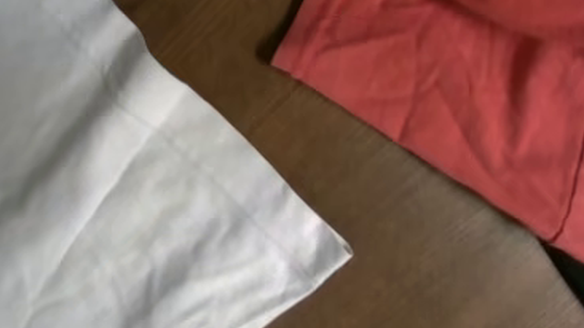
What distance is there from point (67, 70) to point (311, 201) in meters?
0.13

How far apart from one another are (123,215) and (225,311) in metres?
0.07

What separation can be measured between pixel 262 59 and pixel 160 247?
4.12 inches

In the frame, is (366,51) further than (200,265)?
No

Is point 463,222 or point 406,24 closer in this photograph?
point 406,24

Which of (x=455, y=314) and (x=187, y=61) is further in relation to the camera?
(x=455, y=314)

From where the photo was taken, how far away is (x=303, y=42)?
0.23 metres

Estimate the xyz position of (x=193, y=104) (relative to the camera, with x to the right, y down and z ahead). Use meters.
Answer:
(-0.046, -0.028, 0.240)

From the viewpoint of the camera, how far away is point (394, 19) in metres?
0.22

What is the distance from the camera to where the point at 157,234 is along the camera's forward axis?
253mm

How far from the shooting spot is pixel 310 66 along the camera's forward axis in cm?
23.0

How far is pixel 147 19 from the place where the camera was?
23.1 centimetres

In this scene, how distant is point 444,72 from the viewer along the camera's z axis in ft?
0.75

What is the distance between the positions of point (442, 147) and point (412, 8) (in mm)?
63

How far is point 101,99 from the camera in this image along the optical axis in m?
0.24

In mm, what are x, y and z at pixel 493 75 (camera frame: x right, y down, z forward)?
(86, -38, 229)

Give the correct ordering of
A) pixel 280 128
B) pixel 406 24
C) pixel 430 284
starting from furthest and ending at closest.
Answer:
pixel 430 284 > pixel 280 128 > pixel 406 24

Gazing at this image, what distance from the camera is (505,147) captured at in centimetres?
23.7

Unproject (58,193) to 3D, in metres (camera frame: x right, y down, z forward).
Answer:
(-0.114, 0.014, 0.245)

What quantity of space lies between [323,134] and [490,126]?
74mm

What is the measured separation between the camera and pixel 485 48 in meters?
0.23

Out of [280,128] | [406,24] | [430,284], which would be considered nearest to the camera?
[406,24]

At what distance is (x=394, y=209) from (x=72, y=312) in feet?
0.57
